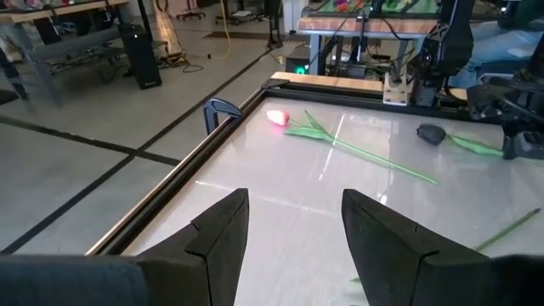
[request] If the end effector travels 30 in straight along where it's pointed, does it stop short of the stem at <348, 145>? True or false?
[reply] False.
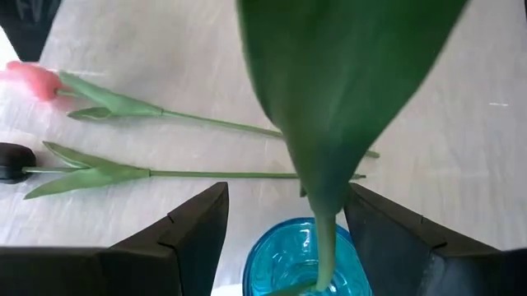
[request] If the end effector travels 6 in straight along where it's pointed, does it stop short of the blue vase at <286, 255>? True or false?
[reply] False.
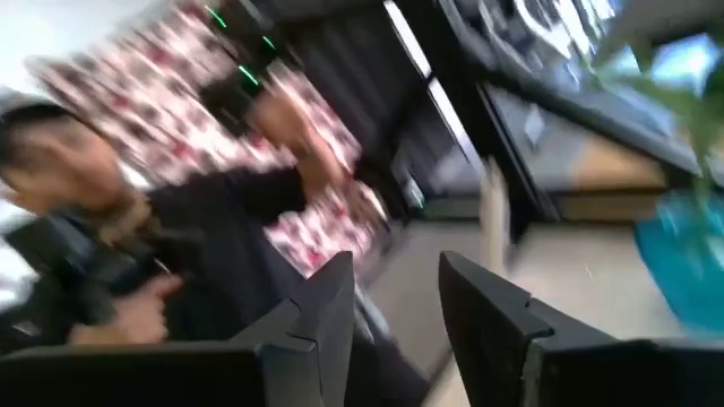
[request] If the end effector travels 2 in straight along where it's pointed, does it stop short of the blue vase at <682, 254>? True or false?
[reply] True.
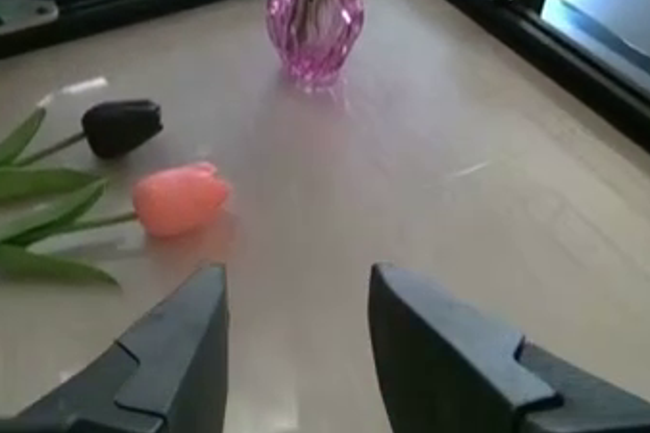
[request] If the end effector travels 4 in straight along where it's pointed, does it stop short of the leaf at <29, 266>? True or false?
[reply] True.
